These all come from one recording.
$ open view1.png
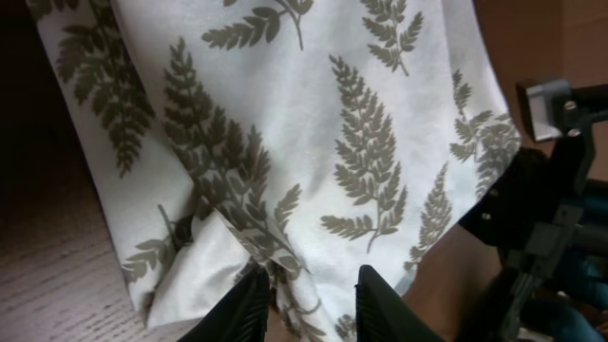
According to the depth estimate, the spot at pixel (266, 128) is 12cm from the camera.
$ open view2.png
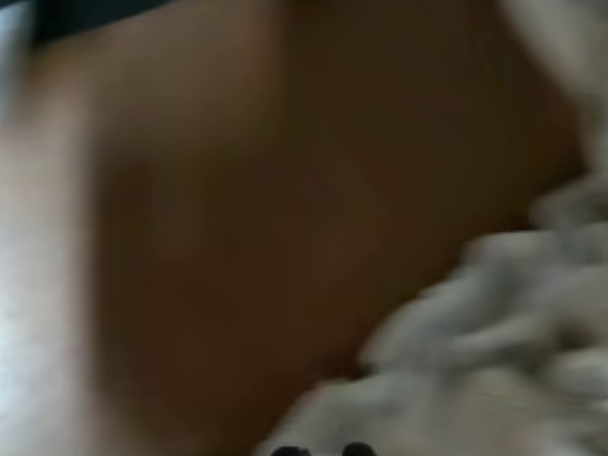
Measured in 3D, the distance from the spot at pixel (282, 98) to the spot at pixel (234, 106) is 1cm.
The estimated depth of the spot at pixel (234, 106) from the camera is 13cm.
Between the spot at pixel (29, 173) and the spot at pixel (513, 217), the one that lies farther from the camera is the spot at pixel (513, 217).
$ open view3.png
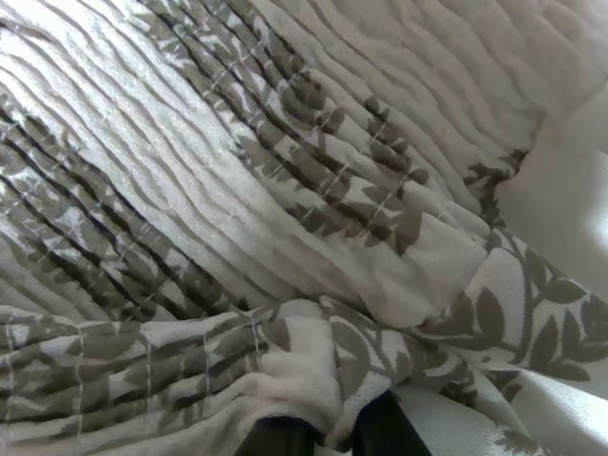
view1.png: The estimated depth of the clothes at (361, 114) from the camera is 14cm.
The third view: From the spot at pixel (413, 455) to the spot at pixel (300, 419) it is 2cm.
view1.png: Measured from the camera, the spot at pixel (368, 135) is 15cm away.
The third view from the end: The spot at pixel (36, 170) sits 11cm from the camera.
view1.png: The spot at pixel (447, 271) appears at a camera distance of 34cm.
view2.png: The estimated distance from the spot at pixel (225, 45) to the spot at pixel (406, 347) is 6cm.
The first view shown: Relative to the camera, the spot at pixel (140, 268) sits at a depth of 14cm.
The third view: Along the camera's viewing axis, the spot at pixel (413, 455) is 6cm out.
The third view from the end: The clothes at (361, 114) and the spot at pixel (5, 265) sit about 15cm from each other.
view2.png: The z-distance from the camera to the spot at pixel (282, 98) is 13cm.
